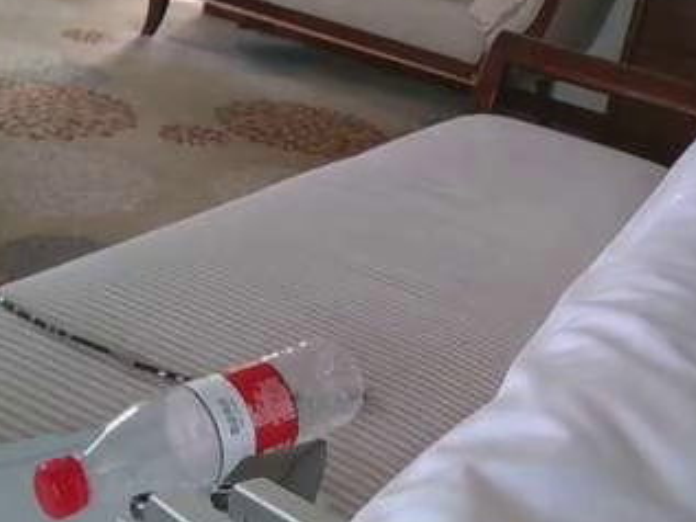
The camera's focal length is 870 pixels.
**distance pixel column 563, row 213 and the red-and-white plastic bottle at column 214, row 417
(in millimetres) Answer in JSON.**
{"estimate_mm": 758}

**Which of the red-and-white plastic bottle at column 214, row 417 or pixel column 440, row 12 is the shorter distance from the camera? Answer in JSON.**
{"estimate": "red-and-white plastic bottle at column 214, row 417"}

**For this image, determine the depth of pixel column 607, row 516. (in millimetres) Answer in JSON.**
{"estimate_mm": 325}

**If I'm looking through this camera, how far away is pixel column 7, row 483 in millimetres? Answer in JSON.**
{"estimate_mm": 536}

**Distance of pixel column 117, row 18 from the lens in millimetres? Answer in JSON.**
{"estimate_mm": 3792}

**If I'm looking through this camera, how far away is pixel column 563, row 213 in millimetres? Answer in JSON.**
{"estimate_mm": 1176}

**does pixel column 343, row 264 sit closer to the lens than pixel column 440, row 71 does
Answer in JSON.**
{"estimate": true}

